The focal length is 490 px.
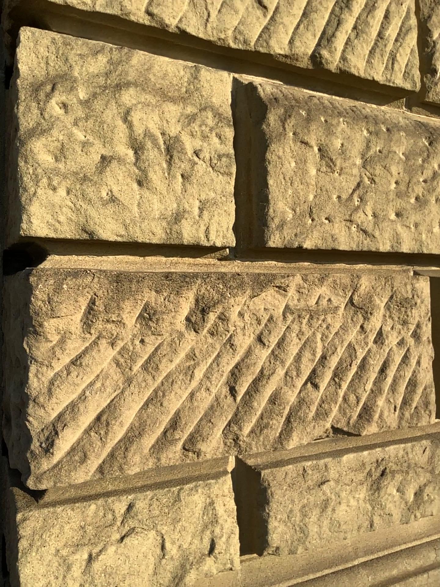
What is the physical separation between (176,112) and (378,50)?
704 millimetres

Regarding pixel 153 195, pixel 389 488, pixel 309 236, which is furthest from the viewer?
pixel 389 488

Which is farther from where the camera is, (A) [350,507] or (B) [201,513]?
(A) [350,507]

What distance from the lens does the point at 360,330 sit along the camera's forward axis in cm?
135

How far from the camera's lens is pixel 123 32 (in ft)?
3.77

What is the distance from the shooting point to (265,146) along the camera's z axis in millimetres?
1238

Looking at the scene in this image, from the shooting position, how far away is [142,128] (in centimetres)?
109

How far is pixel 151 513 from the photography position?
3.52 feet

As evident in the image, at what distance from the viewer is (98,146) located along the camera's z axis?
1.04 metres

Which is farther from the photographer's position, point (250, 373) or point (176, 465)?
point (250, 373)

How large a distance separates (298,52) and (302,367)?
0.84 meters

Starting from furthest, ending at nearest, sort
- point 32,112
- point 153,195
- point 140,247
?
point 140,247, point 153,195, point 32,112

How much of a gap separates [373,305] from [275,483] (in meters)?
0.55

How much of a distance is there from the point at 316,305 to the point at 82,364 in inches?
24.2

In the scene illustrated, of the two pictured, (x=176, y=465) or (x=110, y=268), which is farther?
(x=176, y=465)

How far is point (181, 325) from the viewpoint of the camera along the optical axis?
1.11m

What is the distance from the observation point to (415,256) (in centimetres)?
143

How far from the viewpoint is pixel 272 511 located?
1226mm

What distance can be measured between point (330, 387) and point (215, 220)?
54cm

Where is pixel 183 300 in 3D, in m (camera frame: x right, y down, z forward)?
(-0.08, 0.03, 1.11)

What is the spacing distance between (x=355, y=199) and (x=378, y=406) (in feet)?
1.90

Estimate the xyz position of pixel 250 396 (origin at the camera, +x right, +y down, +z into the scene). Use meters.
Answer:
(0.07, 0.27, 1.19)

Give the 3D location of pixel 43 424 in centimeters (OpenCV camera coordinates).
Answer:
(-35, 28, 98)
